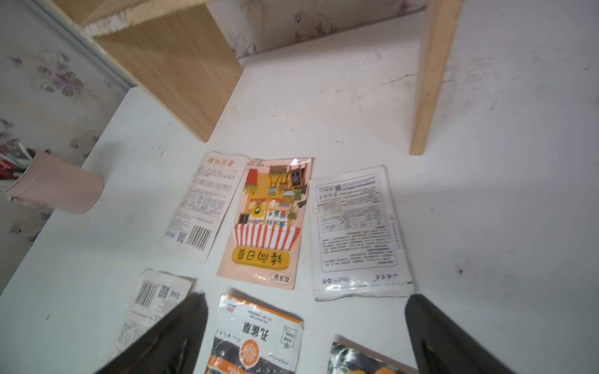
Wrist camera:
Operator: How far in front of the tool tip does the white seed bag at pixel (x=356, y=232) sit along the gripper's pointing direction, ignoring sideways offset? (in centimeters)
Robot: The white seed bag at pixel (x=356, y=232) is 14.4 cm ahead.
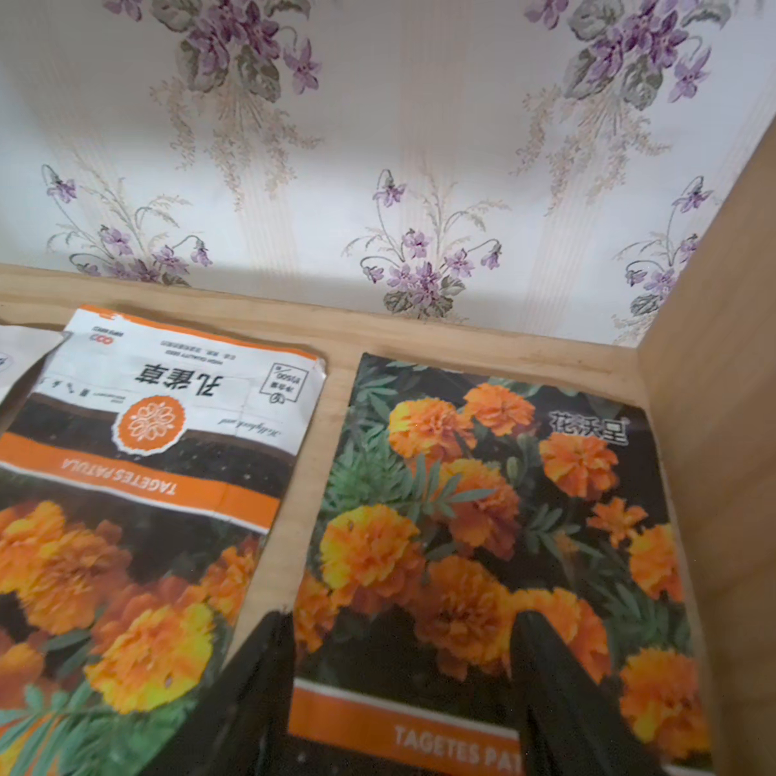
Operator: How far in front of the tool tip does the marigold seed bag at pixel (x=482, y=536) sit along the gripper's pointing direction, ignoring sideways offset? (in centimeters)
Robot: The marigold seed bag at pixel (x=482, y=536) is 4.1 cm ahead.
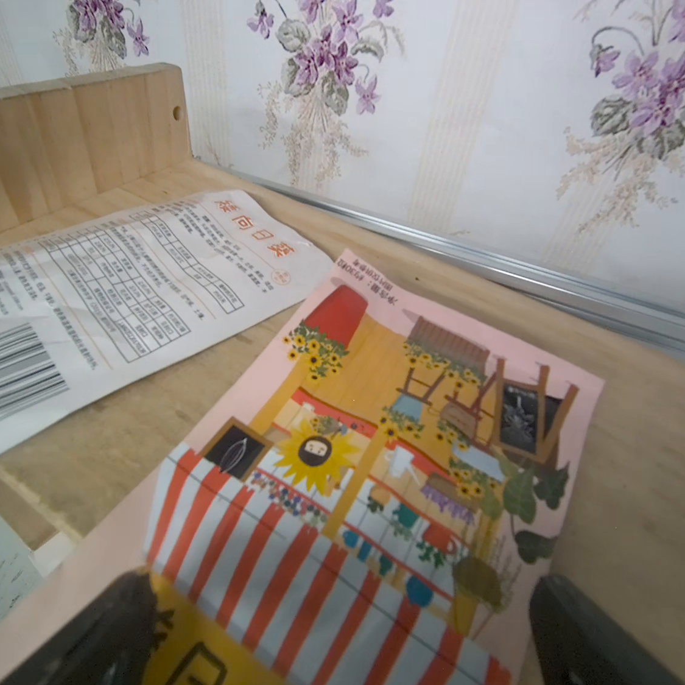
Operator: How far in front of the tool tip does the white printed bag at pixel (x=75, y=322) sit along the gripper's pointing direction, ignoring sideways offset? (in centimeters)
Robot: The white printed bag at pixel (x=75, y=322) is 8.7 cm ahead.
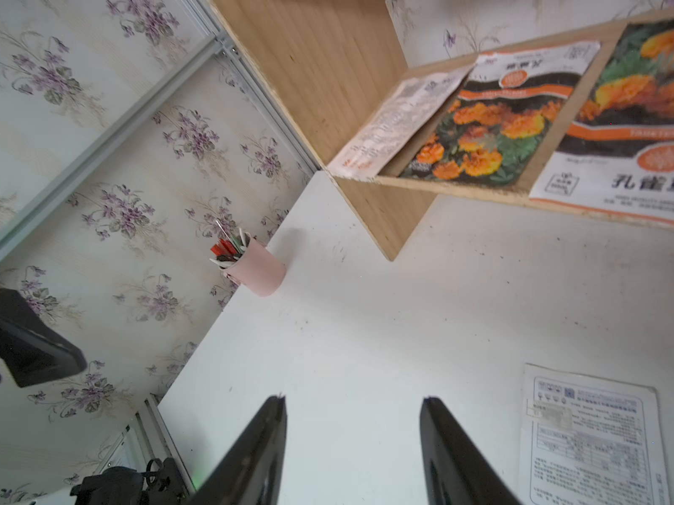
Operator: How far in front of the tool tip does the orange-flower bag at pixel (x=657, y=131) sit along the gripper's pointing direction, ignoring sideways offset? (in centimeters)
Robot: The orange-flower bag at pixel (x=657, y=131) is 12.7 cm ahead.
